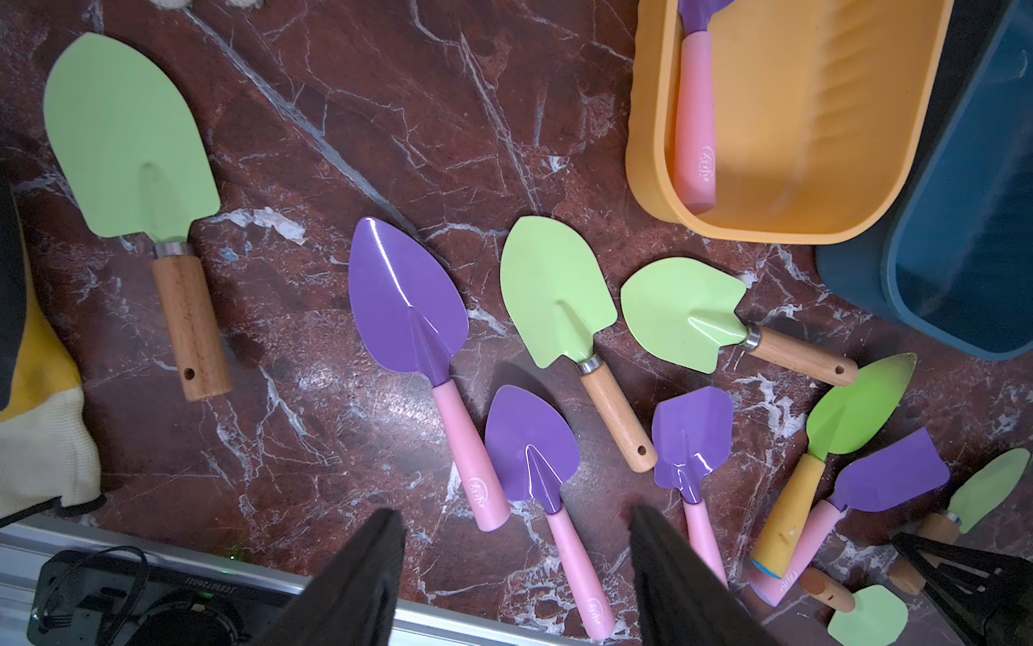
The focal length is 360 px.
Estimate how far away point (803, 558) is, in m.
0.32
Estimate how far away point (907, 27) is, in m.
0.21
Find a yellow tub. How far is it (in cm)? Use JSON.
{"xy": [823, 68], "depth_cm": 25.1}
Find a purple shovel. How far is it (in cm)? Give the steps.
Pixel: (407, 303)
Endpoints: (359, 222), (501, 485)
Size in the image = √((501 - 359)² + (485 - 222)²) = 299 px
Physical size ≈ 19.2 cm
Distance from the camera = focal length · physical size / size in the image = 360 · 19.2 / 299 = 23.1 cm
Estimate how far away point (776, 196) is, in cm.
26.7
